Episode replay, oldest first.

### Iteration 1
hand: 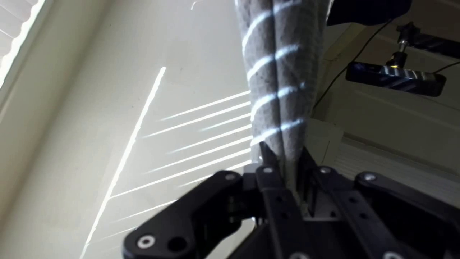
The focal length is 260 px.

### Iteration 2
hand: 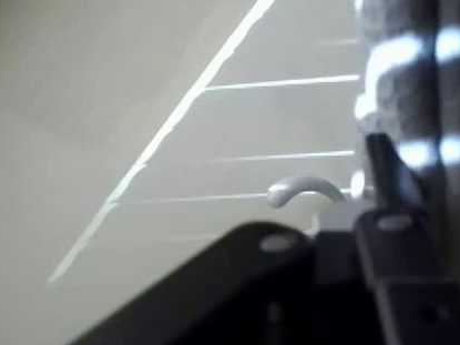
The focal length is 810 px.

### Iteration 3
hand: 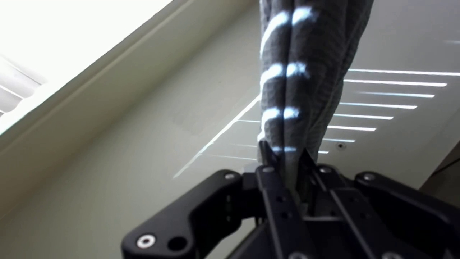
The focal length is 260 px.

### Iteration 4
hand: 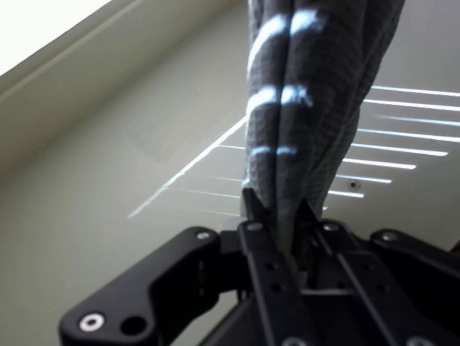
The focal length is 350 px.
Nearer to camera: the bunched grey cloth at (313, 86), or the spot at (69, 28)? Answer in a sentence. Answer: When the bunched grey cloth at (313, 86) and the spot at (69, 28) are compared by distance to the camera, the closer is the bunched grey cloth at (313, 86).
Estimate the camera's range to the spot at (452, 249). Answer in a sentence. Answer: From the viewpoint of this photo, the spot at (452, 249) is 31.8 centimetres away.
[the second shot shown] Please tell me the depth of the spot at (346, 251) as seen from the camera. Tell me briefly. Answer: The spot at (346, 251) sits 12.9 centimetres from the camera.
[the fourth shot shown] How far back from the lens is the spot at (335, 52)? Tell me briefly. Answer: The spot at (335, 52) is at a depth of 12.6 centimetres.
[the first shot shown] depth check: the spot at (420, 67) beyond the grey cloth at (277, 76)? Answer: Yes
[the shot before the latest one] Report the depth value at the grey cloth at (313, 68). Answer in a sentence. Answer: The z-distance from the camera to the grey cloth at (313, 68) is 12.9 centimetres.
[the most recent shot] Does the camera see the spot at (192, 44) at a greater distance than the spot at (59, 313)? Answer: Yes
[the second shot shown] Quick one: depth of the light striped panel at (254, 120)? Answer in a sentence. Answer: The depth at the light striped panel at (254, 120) is 36.1 centimetres.
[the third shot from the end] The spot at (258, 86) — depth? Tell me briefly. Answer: The spot at (258, 86) is at a depth of 36.3 centimetres.
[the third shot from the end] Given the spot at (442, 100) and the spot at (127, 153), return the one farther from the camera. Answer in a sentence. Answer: In terms of distance to the camera, between the spot at (442, 100) and the spot at (127, 153) the larger belongs to the spot at (127, 153).
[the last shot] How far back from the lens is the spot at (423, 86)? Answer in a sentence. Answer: Seen from the camera, the spot at (423, 86) lies at a depth of 36.2 centimetres.
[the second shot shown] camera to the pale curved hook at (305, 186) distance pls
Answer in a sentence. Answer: Looking through the camera, the pale curved hook at (305, 186) is about 35.1 centimetres away.
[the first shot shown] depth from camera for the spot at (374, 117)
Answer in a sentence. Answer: The estimated depth of the spot at (374, 117) from the camera is 144.0 centimetres.
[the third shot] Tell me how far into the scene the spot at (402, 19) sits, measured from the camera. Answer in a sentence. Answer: The z-distance from the camera to the spot at (402, 19) is 36.6 centimetres.
